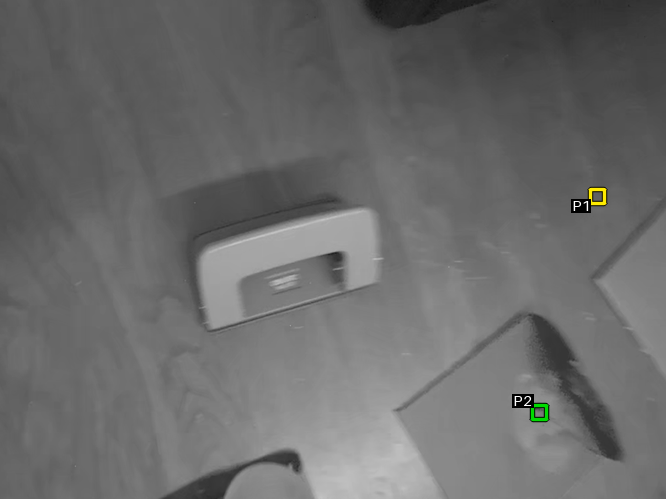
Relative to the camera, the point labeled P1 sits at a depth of 36 cm.
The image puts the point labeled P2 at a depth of 33 cm.
